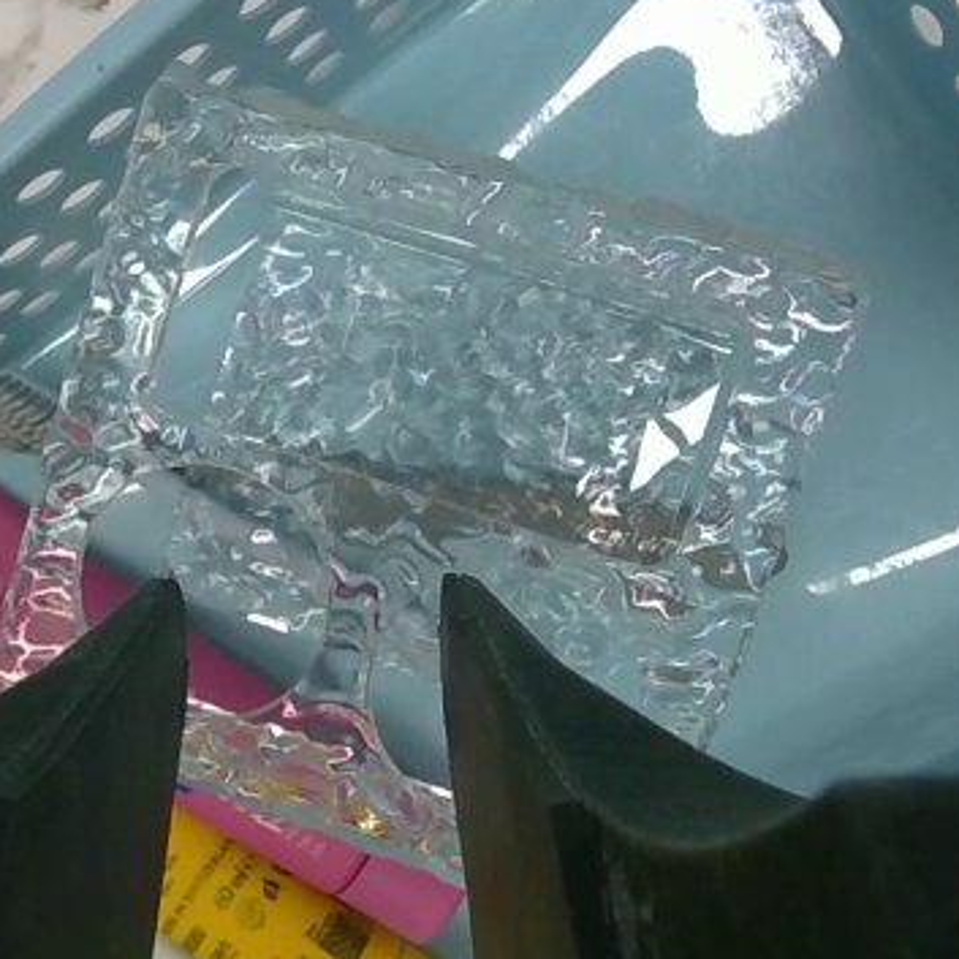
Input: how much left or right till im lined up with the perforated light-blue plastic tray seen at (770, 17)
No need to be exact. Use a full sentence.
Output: The TCP must translate sideways to align with the perforated light-blue plastic tray, by 9cm to the right.
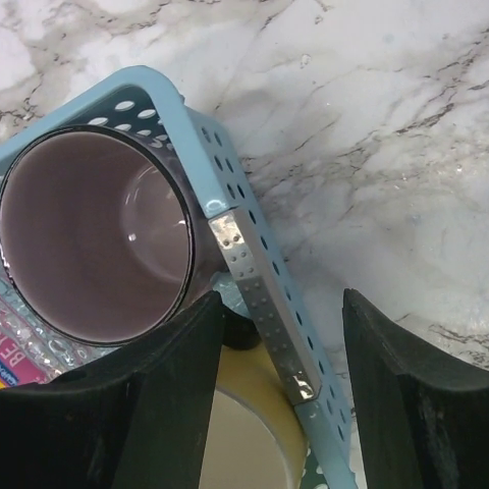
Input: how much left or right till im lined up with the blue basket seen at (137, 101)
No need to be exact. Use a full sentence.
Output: The TCP must translate sideways to align with the blue basket, by 6cm to the left.
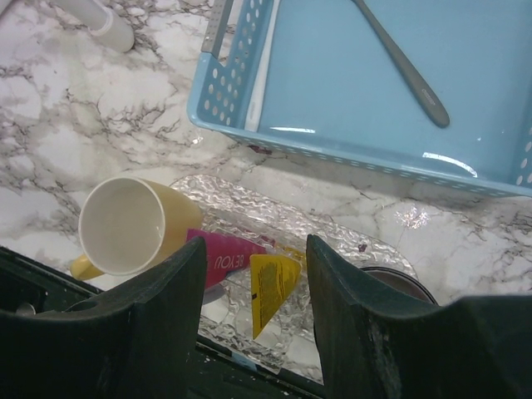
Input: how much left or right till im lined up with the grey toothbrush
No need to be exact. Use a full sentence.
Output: The TCP must translate sideways to align with the grey toothbrush, by 15cm to the right.
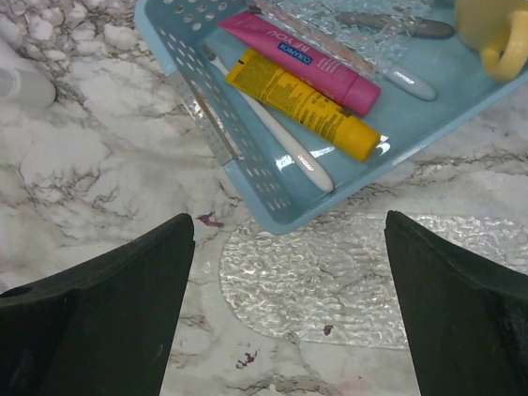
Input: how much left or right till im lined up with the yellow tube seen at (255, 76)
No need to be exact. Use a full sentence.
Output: The TCP must translate sideways to align with the yellow tube seen at (255, 76), by 4cm to the left.
